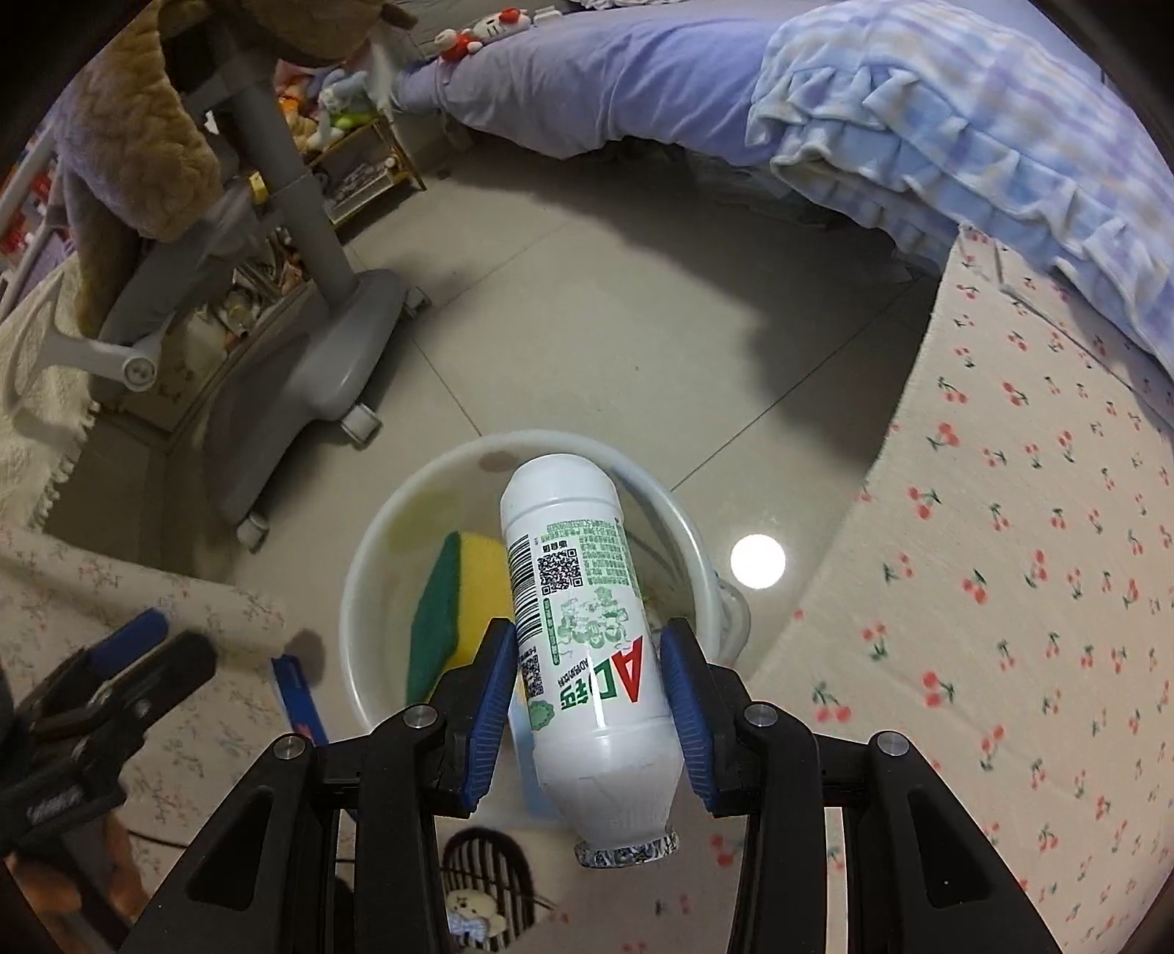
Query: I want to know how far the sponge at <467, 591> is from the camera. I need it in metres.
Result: That's 0.170 metres.
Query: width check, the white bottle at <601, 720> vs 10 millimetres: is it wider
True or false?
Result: True.
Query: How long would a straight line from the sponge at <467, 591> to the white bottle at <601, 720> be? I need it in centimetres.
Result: Looks like 9.2 centimetres.
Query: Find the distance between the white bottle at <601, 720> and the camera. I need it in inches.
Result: The white bottle at <601, 720> sits about 3.8 inches away.
